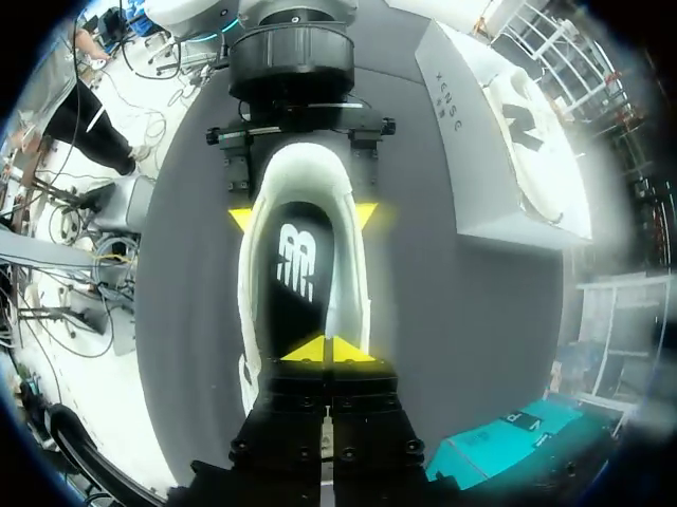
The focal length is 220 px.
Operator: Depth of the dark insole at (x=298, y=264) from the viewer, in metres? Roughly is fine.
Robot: Roughly 0.17 m.
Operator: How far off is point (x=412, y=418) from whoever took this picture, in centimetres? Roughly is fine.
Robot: Its depth is about 20 cm.
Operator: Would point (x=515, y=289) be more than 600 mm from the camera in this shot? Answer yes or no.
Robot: No.
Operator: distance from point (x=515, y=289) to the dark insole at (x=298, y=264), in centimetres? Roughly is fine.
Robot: Around 31 cm, point to point.
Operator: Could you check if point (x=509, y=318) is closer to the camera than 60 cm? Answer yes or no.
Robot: Yes.
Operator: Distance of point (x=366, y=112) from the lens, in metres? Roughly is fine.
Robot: About 0.14 m.
